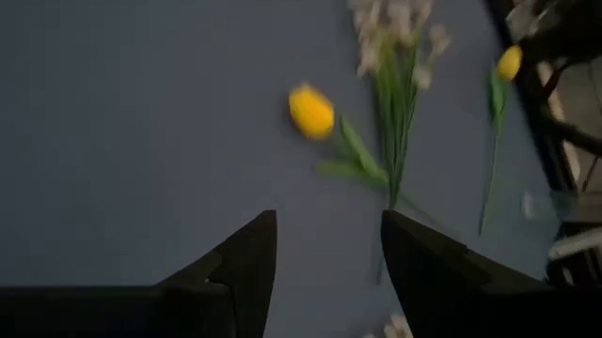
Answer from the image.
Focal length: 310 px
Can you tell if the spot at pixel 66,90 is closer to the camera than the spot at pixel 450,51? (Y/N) Y
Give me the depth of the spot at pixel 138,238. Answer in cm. 21.4 cm
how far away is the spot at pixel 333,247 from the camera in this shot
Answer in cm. 30.6 cm
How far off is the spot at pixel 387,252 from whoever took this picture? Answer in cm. 9.8 cm
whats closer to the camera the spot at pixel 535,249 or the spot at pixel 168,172 The spot at pixel 168,172
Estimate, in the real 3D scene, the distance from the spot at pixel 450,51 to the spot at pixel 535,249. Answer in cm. 40.9 cm
